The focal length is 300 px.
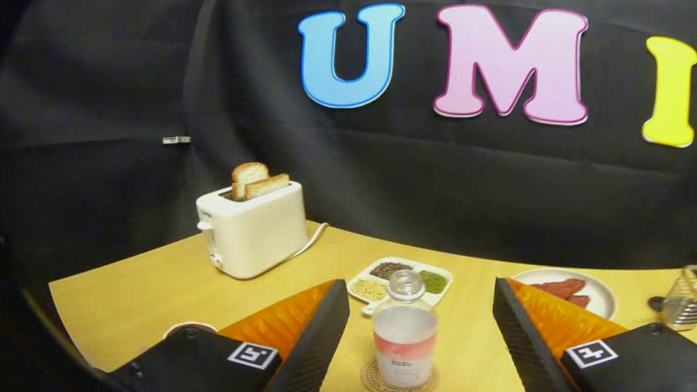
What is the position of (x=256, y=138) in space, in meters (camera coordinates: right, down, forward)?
(-0.300, -0.197, 0.913)

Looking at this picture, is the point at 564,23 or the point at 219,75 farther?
the point at 219,75

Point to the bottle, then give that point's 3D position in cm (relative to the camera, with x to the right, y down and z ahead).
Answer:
(404, 336), at (3.8, 13.5, 22.1)

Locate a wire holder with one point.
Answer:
[691, 295]

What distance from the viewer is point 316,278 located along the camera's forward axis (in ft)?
1.758

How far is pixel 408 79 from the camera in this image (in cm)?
61.8

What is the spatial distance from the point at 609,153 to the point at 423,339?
0.572 meters

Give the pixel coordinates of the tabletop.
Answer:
(136, 295)

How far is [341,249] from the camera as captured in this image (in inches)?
25.13

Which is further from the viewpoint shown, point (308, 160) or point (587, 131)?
point (308, 160)

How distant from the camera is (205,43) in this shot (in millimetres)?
951

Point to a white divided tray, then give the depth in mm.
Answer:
[442, 271], 497 mm

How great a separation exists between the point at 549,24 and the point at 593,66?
144mm

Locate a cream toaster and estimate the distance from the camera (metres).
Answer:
(252, 229), 0.512 metres

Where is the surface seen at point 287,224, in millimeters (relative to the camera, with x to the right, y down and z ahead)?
(-122, 65, 583)

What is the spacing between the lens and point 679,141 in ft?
1.091

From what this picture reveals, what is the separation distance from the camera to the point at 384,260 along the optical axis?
1.846 feet

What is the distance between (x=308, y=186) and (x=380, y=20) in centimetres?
54.1

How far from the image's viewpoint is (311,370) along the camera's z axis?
3.66 inches

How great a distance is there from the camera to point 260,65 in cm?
83.0

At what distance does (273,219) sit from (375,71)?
446 mm

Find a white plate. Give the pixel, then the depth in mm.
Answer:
(602,295), 325 mm
